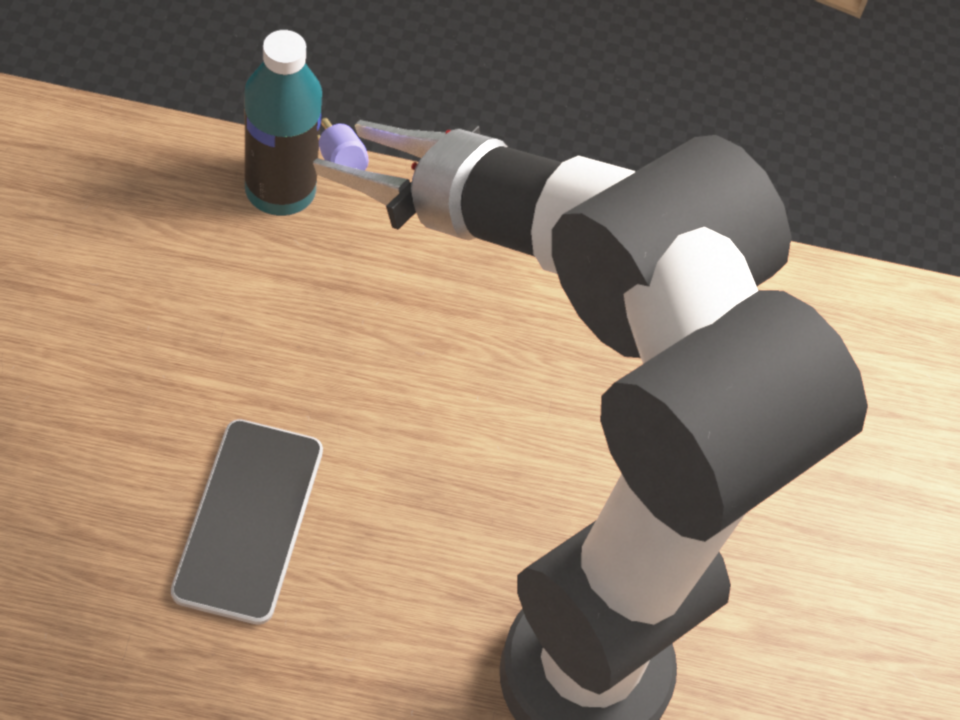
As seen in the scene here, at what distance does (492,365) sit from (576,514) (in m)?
0.14

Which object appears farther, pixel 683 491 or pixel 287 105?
pixel 287 105

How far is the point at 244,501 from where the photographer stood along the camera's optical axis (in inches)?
49.72

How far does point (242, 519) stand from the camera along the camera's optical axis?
1256 mm

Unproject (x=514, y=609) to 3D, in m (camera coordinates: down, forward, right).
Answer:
(0.175, 1.252, 0.024)

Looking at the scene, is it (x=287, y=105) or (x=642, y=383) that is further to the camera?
(x=287, y=105)

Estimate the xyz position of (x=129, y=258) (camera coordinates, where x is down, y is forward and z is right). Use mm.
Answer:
(-78, 1368, -269)

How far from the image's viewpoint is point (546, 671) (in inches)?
46.78

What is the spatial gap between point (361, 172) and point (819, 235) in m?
1.63

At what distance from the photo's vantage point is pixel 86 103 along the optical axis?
1.44 meters

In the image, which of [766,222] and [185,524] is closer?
[766,222]

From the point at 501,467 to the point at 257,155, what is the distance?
300 millimetres

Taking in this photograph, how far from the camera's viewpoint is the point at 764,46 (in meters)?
2.79

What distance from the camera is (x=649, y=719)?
3.886 ft

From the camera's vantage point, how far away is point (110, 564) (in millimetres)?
1236

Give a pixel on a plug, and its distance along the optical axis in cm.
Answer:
(342, 146), 110.1 cm

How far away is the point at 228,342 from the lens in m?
1.34

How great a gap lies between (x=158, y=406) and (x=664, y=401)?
0.57 meters
